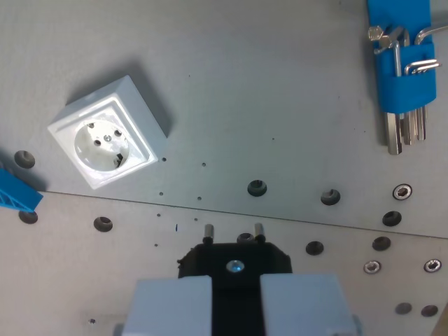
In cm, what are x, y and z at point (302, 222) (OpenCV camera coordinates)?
(7.5, 5.0, 41.8)

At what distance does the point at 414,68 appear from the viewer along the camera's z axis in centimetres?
32.8

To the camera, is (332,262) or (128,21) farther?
(332,262)

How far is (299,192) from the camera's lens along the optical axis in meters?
0.402

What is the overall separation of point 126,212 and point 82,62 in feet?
0.472

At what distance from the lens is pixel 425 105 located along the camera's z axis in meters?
0.351

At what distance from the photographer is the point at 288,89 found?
355mm

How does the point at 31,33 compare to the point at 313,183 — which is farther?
the point at 313,183

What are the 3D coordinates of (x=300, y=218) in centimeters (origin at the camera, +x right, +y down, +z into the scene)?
(7.3, 4.7, 41.6)

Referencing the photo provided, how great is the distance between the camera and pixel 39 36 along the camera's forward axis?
1.096 feet

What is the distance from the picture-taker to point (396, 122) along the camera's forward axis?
0.355 metres

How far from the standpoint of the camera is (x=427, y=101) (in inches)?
13.43

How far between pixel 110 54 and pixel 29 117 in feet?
0.304

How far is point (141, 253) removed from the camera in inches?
16.94

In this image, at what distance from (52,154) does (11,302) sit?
0.626 feet

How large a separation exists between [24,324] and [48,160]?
214mm

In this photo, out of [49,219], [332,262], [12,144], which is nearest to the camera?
[12,144]
